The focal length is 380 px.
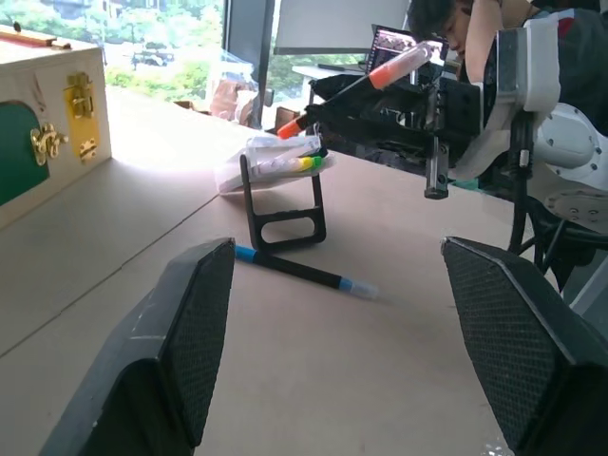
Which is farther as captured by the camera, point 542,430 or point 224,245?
point 224,245

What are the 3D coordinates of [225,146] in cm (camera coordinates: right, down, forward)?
(-12.1, -12.0, 56.7)

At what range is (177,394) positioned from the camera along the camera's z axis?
62 millimetres

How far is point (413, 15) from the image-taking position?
3.032ft

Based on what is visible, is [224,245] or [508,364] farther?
[224,245]

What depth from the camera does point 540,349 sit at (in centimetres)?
6.2

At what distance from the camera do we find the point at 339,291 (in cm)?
33.6

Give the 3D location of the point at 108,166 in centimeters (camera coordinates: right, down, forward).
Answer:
(-23.9, -7.2, 45.3)

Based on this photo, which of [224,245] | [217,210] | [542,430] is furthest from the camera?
[217,210]

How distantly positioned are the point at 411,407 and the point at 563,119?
22.6 cm

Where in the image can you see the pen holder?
[279,185]

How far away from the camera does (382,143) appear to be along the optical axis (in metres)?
0.266

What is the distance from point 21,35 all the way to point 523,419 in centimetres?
49.0

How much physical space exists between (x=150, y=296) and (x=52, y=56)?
372 millimetres

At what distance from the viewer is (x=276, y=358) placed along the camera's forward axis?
10.30 inches

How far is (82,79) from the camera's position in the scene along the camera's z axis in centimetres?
38.4

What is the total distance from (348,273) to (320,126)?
0.485ft

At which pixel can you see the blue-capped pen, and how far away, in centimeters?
[304, 274], 34.3 centimeters

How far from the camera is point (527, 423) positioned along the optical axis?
0.211 ft
